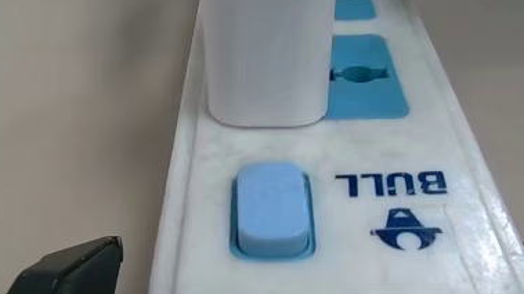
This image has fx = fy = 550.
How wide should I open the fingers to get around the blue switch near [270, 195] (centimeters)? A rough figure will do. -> Somewhere near 1 cm.
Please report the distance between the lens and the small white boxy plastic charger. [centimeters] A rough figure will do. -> It's about 8 cm away.
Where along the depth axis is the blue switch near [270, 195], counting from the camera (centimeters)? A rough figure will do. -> Depth: 8 cm.
